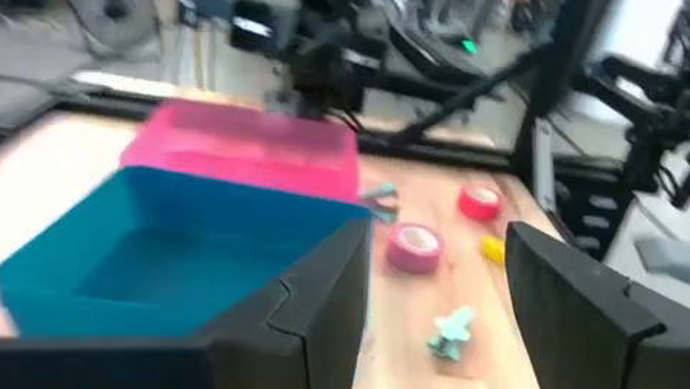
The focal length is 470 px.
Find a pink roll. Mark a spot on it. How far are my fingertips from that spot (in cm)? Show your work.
Where the fingertips would meet: pixel (439, 240), depth ≈ 11.0 cm
Pink roll: pixel (415, 243), depth ≈ 47.4 cm
Ahead = object depth − fingertip depth = 47.4 − 11.0 = 36.4 cm
Right of the fingertips ≈ 1.0 cm
Down from the fingertips ≈ 6.6 cm
Total distance = √(ahead² + right² + down²) = √(36.4² + 1.0² + 6.6²) = 37.0 cm
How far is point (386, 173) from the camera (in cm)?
66.5
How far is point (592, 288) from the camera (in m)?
0.072
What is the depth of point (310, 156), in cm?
59.0
